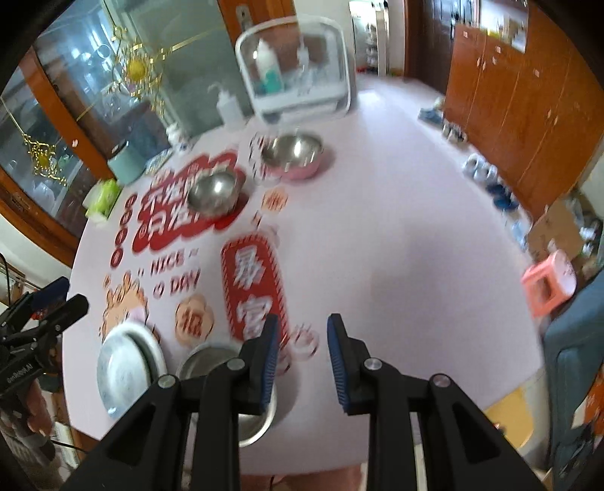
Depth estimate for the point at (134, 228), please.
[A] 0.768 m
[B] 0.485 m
[B] 0.485 m

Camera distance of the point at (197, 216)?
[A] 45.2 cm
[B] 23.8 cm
[A] 45.2 cm

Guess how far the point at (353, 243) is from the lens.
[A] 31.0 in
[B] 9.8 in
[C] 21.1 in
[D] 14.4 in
[D] 14.4 in

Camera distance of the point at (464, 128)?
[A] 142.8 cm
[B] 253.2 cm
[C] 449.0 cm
[A] 142.8 cm

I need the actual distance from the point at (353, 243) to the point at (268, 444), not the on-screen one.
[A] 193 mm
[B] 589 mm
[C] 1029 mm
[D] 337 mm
[D] 337 mm

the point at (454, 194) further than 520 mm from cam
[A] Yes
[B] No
[B] No

